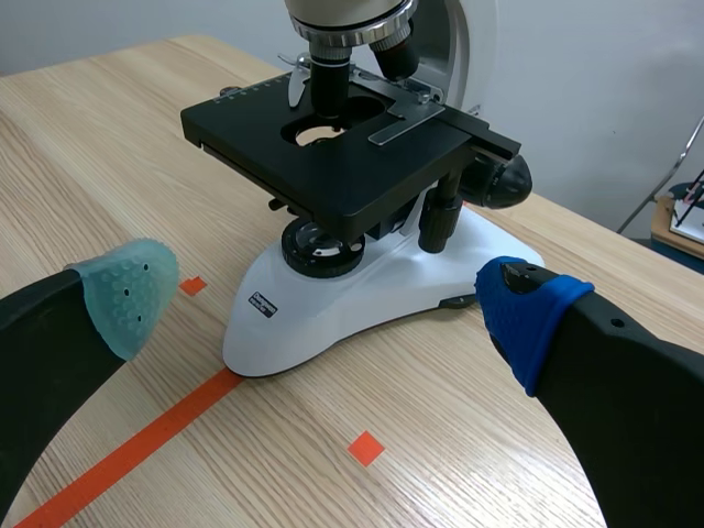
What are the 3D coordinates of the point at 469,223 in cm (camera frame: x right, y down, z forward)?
(10.2, -3.5, 39.9)

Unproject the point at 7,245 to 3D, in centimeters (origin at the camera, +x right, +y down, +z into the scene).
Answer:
(-34.9, -1.6, 42.0)

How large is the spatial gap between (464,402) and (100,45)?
1190 mm

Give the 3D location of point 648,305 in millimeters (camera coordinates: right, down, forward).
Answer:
(295, 44, 434)

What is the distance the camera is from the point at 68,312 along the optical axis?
0.275 feet

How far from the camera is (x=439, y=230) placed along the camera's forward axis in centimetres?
31.6

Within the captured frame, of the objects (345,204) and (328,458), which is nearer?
(345,204)

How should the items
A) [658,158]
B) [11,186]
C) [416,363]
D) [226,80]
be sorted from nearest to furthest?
[416,363], [11,186], [226,80], [658,158]

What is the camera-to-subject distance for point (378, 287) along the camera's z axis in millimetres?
341

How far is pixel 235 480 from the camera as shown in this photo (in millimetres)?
290

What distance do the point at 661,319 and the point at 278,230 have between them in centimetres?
40.0

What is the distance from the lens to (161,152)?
0.552 meters

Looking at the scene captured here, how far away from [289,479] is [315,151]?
21.9 cm

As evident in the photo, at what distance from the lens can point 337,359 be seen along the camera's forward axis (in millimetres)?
363

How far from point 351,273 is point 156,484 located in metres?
0.196

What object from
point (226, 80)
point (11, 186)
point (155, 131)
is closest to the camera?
point (11, 186)

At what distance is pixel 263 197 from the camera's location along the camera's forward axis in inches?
19.88

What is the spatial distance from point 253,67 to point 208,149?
579 mm

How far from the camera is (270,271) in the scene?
1.109 feet

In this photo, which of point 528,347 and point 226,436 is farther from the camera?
point 226,436

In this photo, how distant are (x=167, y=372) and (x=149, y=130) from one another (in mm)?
390

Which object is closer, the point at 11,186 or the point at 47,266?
the point at 47,266

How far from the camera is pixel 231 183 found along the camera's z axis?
51.9 centimetres
